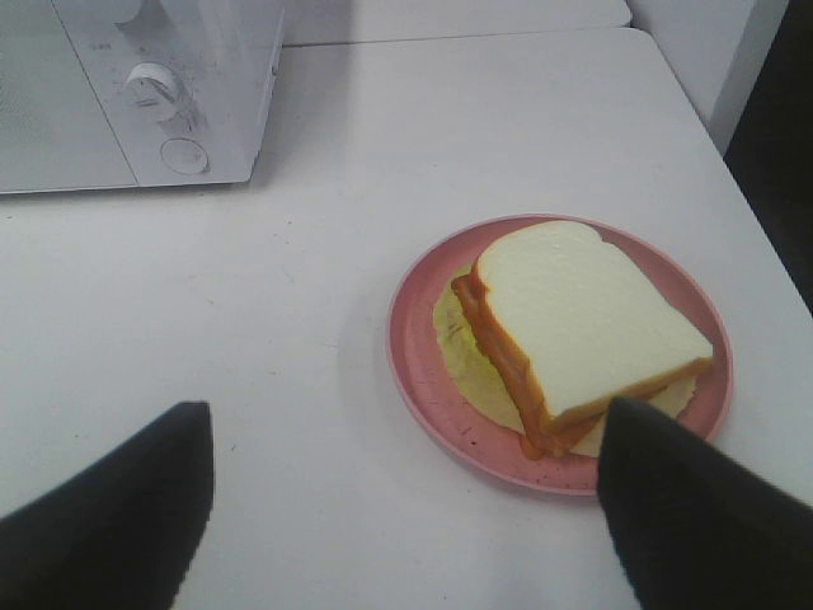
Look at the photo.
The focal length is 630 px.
If the picture were rotated 270 degrees clockwise, would the sandwich appear above or below the round button at <184, 155>?

above

To carry the sandwich over to the round button at <184, 155>, should the arm head toward the left side of the frame?

yes

For a loop over y counting up from 0 in top-left-origin pixel coordinates, which is reached first, the round button at <184, 155> or the sandwich?

the round button

